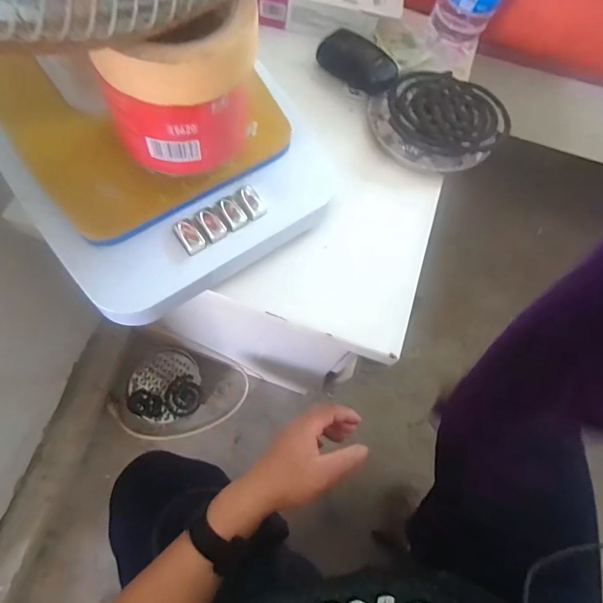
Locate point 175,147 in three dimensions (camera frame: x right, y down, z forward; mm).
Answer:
(-93, -111, 293)

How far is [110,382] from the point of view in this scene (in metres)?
0.741

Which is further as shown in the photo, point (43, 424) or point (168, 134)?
point (43, 424)

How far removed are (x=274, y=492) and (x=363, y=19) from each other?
1.744 feet

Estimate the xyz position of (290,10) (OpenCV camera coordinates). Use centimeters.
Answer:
(-1.5, -34.5, 49.3)

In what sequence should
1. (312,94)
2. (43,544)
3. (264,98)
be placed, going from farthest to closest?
1. (43,544)
2. (312,94)
3. (264,98)

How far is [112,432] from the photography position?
0.731 m

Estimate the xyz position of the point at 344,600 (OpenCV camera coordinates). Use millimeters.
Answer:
(30, 212, 284)

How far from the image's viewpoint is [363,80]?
1.547ft

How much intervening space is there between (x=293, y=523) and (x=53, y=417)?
1.553ft

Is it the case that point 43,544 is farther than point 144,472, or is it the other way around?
point 43,544

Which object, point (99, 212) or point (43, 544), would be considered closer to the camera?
point (99, 212)

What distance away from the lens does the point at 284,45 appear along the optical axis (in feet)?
1.668

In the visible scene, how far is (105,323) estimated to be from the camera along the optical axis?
0.744 m

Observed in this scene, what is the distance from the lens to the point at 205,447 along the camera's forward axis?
29.53 inches

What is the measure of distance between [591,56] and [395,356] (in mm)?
500

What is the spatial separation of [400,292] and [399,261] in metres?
0.030

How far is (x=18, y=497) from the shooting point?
25.14 inches

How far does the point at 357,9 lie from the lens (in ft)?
1.600

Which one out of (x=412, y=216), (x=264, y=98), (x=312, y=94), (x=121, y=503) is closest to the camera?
(x=264, y=98)

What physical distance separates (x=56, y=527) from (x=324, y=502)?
46.8cm

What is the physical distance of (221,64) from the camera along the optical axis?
0.774ft

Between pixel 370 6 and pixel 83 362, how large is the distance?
2.294 ft
